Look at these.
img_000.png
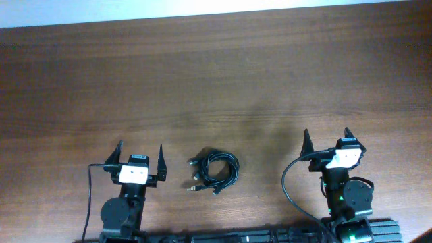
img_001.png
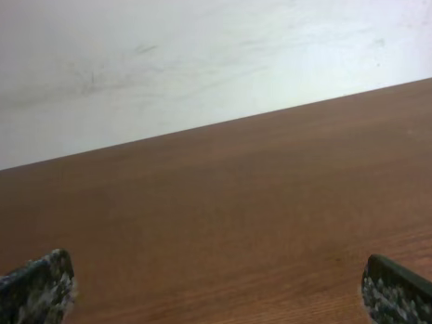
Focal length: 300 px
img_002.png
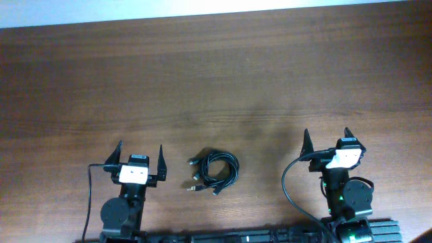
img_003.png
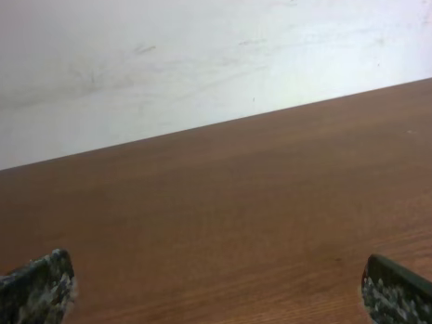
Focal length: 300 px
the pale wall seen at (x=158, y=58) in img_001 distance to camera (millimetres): 557
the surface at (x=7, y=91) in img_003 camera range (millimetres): 560
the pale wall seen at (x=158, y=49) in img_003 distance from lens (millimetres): 550
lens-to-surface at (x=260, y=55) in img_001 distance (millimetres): 573
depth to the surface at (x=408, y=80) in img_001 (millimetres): 625
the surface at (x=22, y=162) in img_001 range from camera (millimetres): 629
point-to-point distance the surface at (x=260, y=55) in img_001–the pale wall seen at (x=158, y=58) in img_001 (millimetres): 192
